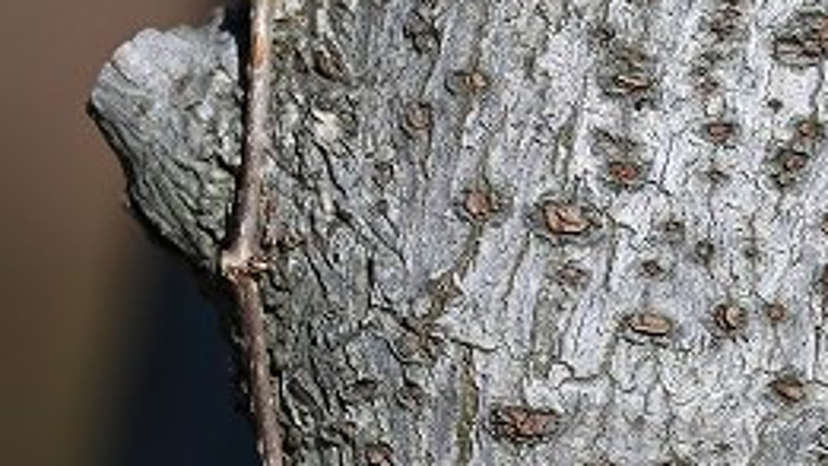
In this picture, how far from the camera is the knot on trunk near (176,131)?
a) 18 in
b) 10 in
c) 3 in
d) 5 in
a
